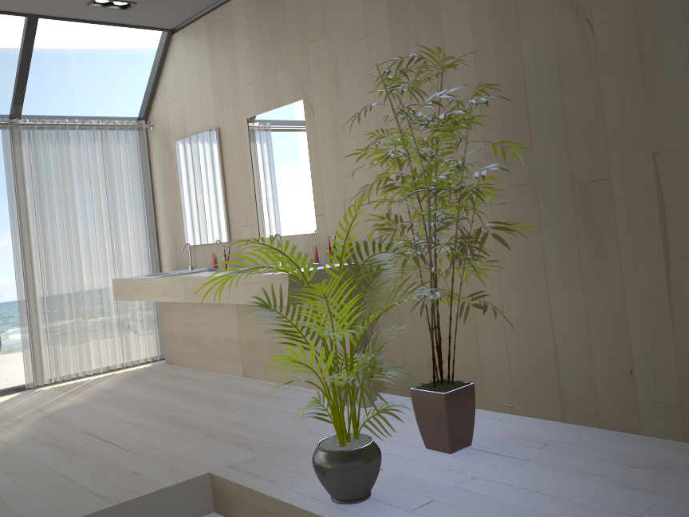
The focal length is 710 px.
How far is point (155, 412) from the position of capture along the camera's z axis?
4.31 m

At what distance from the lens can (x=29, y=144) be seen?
17.7ft

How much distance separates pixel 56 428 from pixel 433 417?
238cm

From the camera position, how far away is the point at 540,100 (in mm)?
3228

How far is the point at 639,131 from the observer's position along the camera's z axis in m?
2.91

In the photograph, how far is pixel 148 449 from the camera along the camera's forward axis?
3.56m

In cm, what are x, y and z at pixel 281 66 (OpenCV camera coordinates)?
(-42, -128, 463)

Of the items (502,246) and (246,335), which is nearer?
(502,246)

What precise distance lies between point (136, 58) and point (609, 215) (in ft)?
47.8

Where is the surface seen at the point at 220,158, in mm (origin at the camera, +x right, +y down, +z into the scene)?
(-939, -757, 5278)

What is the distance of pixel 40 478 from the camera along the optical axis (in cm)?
328

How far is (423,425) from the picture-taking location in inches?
124

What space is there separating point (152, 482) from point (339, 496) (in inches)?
36.7

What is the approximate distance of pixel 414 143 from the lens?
3.22m

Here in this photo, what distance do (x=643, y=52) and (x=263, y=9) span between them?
269 centimetres

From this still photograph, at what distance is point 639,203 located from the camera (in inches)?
116

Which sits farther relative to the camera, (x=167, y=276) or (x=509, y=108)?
(x=167, y=276)

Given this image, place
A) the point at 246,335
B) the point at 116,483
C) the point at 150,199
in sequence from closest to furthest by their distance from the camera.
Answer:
the point at 116,483, the point at 246,335, the point at 150,199

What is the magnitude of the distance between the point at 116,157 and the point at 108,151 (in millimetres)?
81

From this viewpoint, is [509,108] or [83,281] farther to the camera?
[83,281]

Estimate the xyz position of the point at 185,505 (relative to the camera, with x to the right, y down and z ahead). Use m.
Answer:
(-0.68, 1.04, 3.04)

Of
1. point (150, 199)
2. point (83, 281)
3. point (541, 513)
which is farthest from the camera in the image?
point (150, 199)

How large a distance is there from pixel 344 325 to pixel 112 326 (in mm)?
3610
